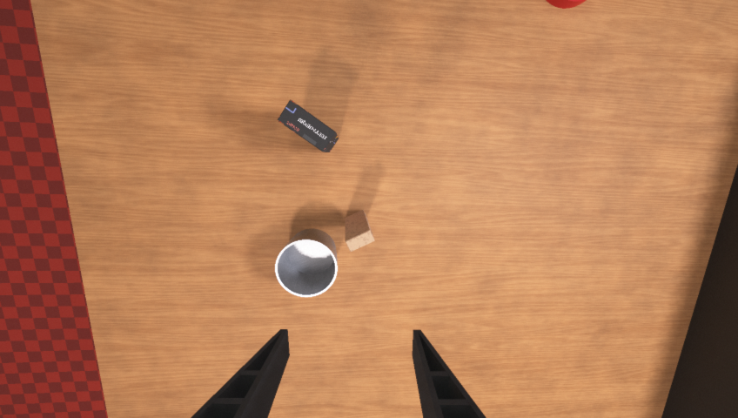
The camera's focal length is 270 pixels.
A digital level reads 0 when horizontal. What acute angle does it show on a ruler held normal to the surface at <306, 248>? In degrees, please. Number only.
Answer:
90
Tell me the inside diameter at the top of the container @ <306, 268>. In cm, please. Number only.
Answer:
6.9
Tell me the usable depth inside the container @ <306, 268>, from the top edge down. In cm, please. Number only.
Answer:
5.3
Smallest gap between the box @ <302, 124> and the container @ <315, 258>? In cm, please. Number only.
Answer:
10.3
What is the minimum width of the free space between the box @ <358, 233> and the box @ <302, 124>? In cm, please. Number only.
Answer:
8.9
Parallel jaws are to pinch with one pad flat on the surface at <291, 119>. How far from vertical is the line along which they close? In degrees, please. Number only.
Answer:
0
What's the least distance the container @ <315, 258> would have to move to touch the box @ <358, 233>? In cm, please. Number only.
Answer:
2.7
